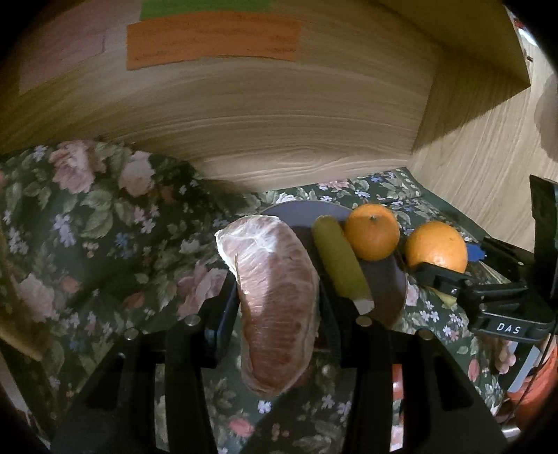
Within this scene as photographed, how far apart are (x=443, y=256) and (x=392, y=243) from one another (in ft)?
0.257

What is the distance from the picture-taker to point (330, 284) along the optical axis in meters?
0.106

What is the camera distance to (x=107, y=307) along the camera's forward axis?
15.0 cm

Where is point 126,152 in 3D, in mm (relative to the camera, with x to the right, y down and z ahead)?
(-136, -64, 146)

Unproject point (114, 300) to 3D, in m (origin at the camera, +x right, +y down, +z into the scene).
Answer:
(-0.164, 0.075, 0.157)

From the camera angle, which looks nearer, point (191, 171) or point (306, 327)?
point (306, 327)

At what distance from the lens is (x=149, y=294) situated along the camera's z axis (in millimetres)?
173

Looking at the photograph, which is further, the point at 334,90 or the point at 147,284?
the point at 334,90

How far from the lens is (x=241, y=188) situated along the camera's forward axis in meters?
0.311

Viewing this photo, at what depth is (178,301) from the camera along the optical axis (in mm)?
178

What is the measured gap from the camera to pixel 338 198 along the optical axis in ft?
1.090

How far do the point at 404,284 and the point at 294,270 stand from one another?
170mm

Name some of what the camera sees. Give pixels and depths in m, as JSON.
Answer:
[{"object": "dark plate", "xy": [387, 283], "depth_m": 0.210}, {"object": "peeled pomelo wedge", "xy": [276, 300], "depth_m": 0.096}, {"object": "small orange", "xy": [371, 232], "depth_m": 0.207}]

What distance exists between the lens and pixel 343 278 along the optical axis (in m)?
0.183

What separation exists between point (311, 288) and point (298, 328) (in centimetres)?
2.1

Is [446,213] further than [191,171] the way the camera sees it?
Yes

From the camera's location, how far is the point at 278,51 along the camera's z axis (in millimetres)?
199

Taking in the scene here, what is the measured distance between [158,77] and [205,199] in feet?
0.549
